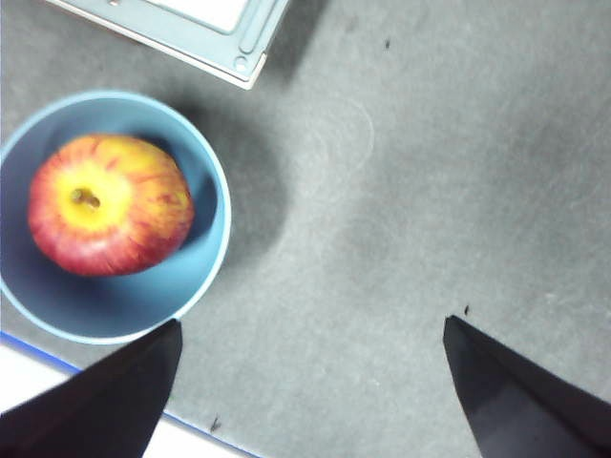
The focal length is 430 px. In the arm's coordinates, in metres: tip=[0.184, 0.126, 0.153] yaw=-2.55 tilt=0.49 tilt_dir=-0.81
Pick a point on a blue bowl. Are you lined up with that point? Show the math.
Blue bowl: pixel (81, 309)
Going straight down, the gripper lands at: (333, 301)
Error right in the image ≈ -0.129 m
Error up in the image ≈ -0.004 m
Image right, in the arm's axes = (cos(yaw), sin(yaw)) = (cos(-2.55), sin(-2.55)) = (-0.830, -0.558)
Image up, in the arm's axes = (-sin(yaw), cos(yaw)) = (0.558, -0.830)
Move = error right × image right + error up × image up = -0.129 × (-0.830, -0.558) + (-0.004) × (0.558, -0.830) = (0.105, 0.075) m
New position = tip + move = (0.184, 0.126) + (0.105, 0.075) = (0.289, 0.201) m
Distance to move = √(0.105² + 0.075²) = 0.129 m
Lined up (within 0.02 m)? 0.129 ≥ 0.02, so no
